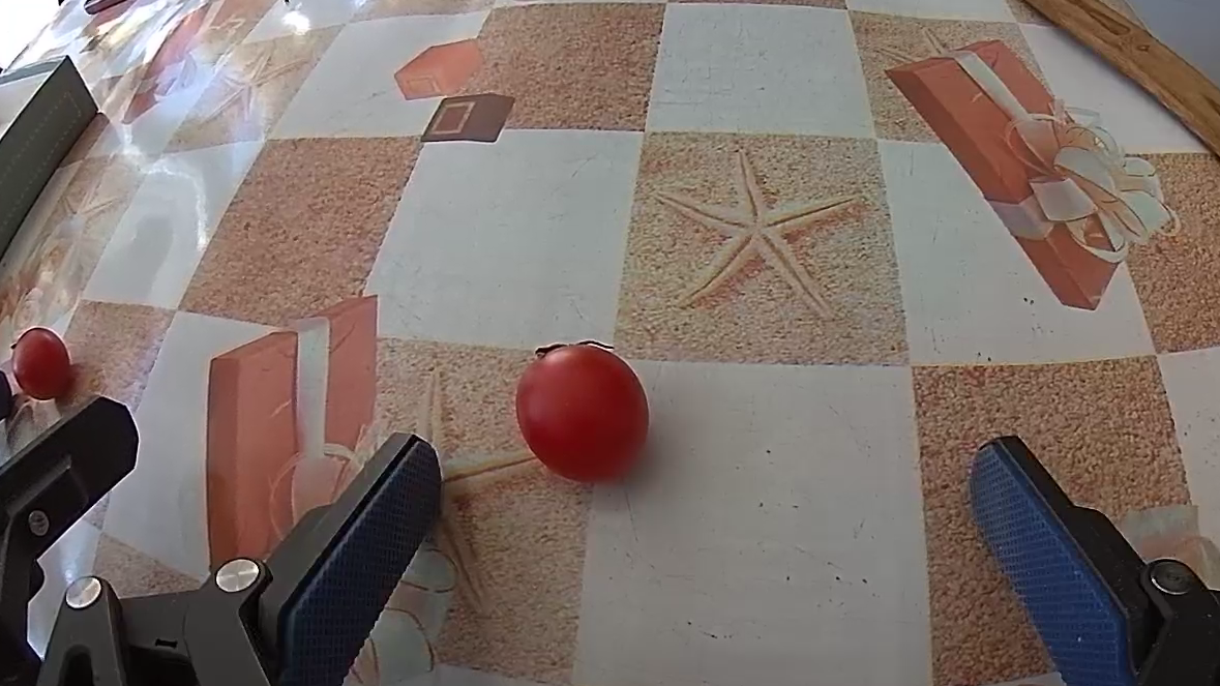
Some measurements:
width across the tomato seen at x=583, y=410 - 23 mm
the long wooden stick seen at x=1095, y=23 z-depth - 181 mm
